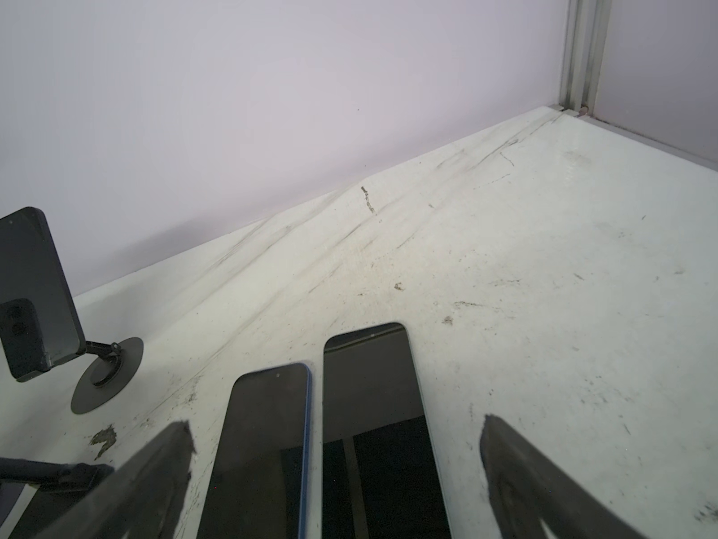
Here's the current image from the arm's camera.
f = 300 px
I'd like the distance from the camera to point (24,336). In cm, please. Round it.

It's roughly 26 cm from the lens.

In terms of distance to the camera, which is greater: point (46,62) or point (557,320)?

The farther one is point (46,62).

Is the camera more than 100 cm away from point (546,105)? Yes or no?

No.

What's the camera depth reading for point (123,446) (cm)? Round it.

The camera is 25 cm from point (123,446).

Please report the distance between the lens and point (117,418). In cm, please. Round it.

Its depth is about 27 cm.

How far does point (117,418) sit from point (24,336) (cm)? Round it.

Best guess: 11 cm.

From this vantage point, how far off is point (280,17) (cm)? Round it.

35 cm, roughly.

